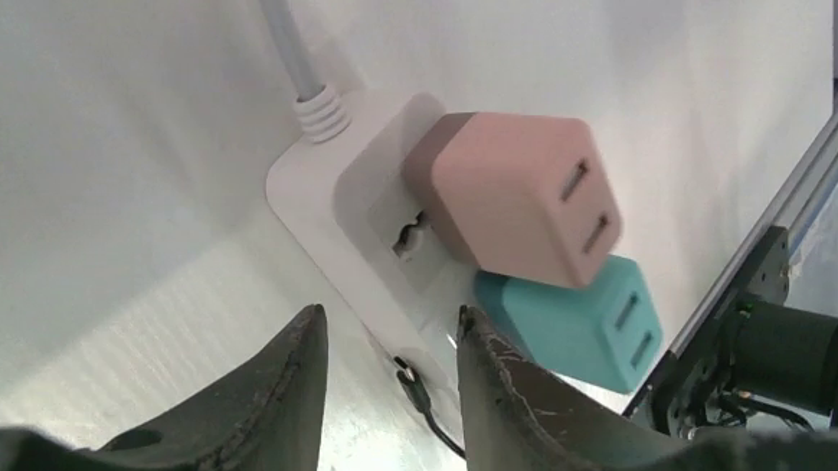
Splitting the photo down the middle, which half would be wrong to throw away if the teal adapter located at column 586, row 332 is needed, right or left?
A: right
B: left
A

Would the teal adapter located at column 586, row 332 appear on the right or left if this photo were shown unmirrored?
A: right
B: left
A

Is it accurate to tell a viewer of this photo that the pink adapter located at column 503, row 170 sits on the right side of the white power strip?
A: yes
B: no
A

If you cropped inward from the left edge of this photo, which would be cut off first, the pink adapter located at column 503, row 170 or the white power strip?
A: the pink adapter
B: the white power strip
B

